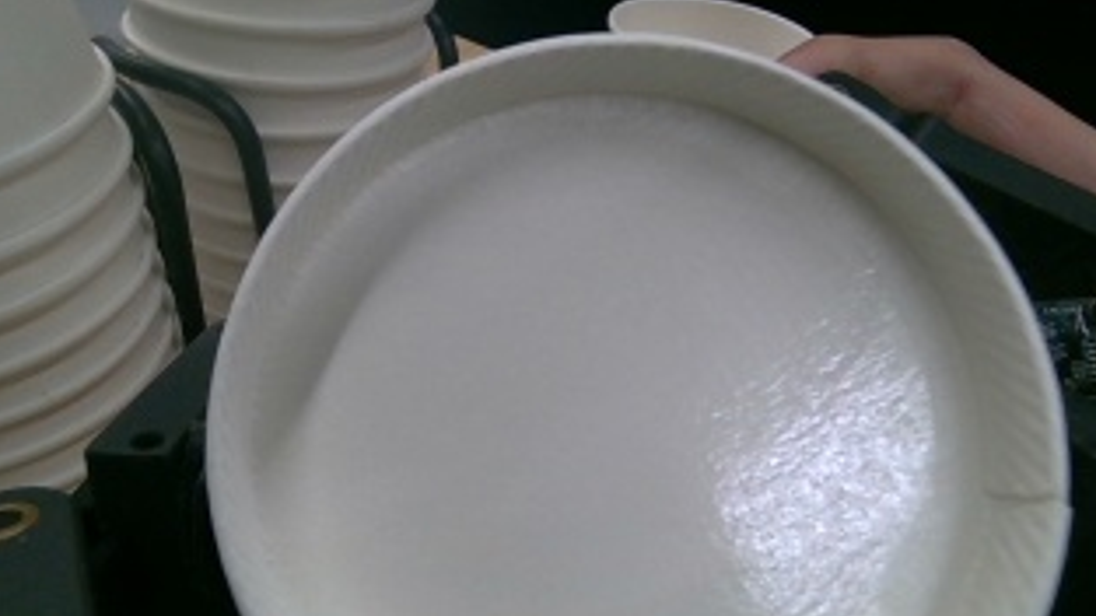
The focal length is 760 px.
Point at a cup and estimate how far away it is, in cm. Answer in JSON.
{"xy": [635, 428], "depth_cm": 8.0}
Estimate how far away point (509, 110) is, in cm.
8.1
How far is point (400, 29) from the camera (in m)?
0.206
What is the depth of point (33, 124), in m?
0.140
